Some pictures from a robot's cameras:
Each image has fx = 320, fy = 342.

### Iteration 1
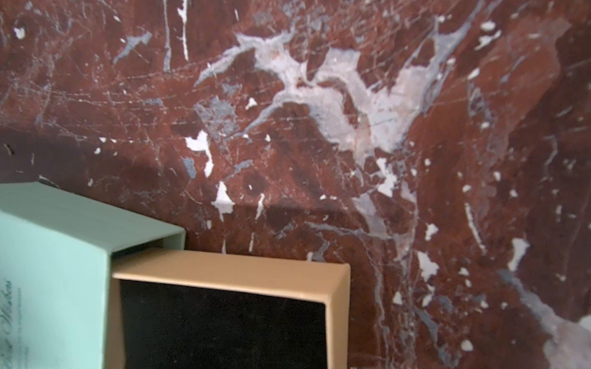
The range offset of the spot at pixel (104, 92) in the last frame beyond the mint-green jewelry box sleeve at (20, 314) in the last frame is 2.5 cm.

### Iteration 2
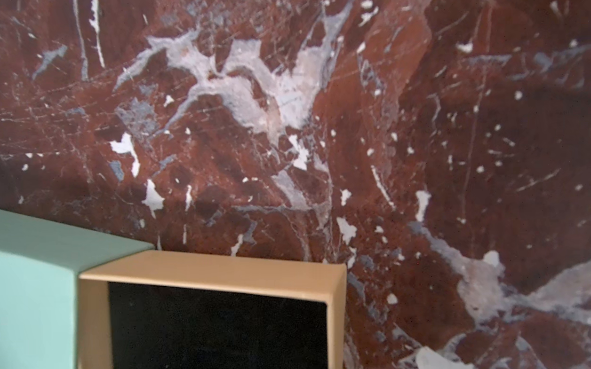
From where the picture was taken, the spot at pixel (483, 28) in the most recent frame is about 10.1 cm away.
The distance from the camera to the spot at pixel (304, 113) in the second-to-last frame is 11.9 cm.
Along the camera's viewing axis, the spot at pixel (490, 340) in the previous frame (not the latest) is 9.7 cm out.
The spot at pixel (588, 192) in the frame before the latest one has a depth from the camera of 8.6 cm.
